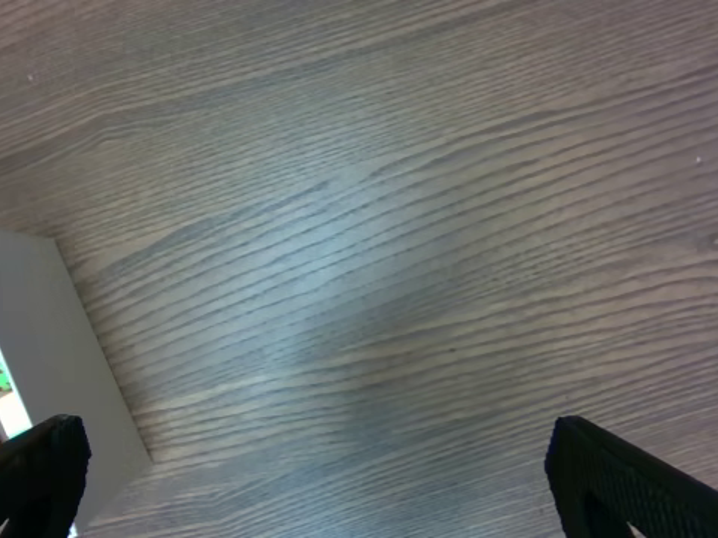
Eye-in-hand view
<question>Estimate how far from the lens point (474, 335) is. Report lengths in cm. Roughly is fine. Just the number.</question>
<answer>35</answer>
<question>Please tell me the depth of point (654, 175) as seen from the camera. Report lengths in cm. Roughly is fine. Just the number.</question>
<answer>36</answer>
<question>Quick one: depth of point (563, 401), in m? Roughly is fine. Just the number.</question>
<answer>0.35</answer>
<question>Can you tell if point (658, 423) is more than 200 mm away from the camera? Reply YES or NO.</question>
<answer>YES</answer>
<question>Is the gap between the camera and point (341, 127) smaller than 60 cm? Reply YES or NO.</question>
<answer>YES</answer>
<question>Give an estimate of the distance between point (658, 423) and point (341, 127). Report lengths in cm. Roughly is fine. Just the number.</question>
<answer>30</answer>
